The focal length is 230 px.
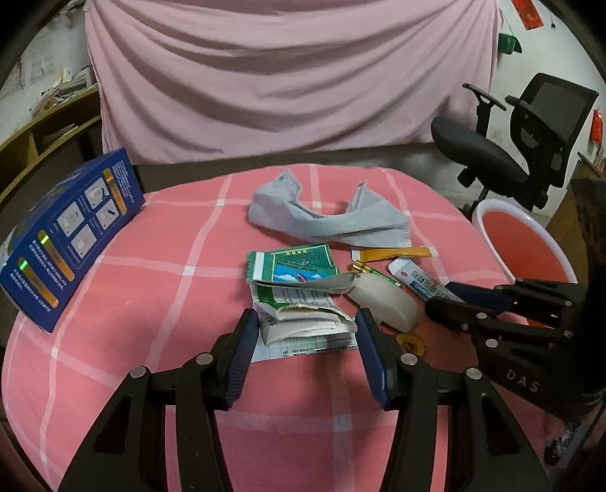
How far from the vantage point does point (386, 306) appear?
137mm

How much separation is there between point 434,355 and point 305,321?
0.297ft

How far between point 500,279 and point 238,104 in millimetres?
948

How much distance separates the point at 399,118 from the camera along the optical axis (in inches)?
32.79

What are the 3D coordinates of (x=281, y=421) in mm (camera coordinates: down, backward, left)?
(80, -91, 11)

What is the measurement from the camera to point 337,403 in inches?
3.89

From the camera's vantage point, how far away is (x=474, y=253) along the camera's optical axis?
0.196 m

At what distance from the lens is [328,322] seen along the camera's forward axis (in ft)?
0.375

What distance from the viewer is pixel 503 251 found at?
0.347 meters

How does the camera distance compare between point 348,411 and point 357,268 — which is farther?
point 357,268

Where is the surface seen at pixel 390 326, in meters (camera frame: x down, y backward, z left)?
(0.045, -0.137, -0.055)

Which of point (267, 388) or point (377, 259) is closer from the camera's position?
point (267, 388)

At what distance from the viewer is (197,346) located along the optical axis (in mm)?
118

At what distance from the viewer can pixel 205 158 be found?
87.1 centimetres

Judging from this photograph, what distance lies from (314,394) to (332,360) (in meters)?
0.022

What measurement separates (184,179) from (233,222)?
1028 millimetres

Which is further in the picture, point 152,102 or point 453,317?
point 152,102
